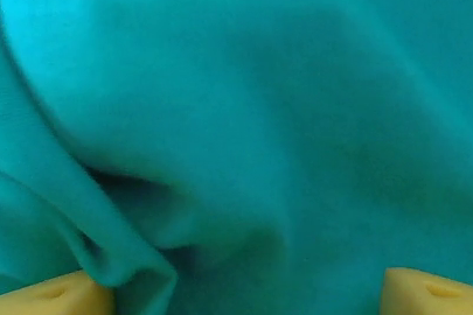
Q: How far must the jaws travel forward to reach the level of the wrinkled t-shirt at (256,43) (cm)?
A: The wrinkled t-shirt at (256,43): 1.7 centimeters.
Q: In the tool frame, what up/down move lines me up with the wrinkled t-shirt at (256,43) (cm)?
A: Move the gripper 4.7 centimeters up.
